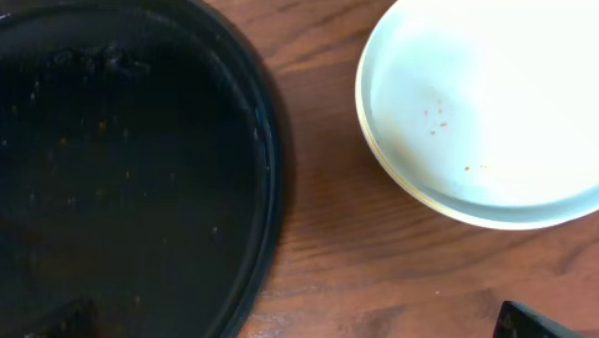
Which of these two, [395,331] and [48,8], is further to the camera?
[48,8]

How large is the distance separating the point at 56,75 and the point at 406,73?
0.272m

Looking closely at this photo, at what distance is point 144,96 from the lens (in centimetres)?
30.5

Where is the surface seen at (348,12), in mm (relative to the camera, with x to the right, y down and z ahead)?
(38, -123, 323)

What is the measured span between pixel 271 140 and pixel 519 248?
17.6 centimetres

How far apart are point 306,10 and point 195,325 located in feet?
0.817

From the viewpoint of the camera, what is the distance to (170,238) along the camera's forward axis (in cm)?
26.7

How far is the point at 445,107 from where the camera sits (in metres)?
0.284

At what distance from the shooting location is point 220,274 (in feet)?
0.838

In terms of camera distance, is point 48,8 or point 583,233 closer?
point 583,233

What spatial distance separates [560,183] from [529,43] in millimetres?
106

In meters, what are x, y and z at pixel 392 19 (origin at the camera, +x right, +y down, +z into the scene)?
(0.065, -0.104, 0.285)

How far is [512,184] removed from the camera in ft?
0.864

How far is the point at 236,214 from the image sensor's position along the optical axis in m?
0.269

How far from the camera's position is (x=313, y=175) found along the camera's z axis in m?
0.279

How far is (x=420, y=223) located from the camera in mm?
264

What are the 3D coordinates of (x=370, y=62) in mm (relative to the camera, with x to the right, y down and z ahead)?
(49, -74, 282)

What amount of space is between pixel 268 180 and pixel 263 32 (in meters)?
0.127

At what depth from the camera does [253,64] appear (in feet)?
0.962

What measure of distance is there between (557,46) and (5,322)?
425 mm
